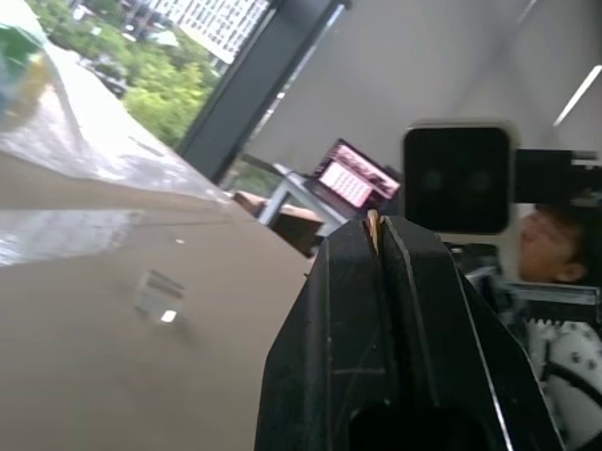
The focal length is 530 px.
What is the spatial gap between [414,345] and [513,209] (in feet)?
0.483

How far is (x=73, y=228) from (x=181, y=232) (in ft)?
0.486

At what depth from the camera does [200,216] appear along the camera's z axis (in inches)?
25.66

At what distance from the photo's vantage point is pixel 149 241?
0.496 meters

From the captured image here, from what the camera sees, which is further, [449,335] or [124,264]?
[124,264]

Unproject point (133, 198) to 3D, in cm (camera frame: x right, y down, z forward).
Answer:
(-17.6, -2.9, 56.3)

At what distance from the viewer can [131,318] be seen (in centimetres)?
36.5

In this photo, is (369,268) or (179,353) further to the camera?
(179,353)

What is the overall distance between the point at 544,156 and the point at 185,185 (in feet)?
1.874

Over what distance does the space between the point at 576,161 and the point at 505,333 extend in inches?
5.76

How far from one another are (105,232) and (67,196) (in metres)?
0.054

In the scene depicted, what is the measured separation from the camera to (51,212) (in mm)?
432

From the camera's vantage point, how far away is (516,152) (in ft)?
0.633

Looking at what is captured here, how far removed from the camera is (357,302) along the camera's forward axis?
68 millimetres

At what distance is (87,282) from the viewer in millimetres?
371

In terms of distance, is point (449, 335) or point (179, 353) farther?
point (179, 353)

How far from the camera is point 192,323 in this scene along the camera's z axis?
0.407 m

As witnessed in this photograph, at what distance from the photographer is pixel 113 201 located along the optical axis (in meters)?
0.528

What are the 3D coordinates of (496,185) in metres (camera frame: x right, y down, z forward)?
(0.072, -0.015, 0.192)

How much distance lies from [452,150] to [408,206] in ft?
0.089

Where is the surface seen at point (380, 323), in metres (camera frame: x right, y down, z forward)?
(0.010, 0.012, 0.066)
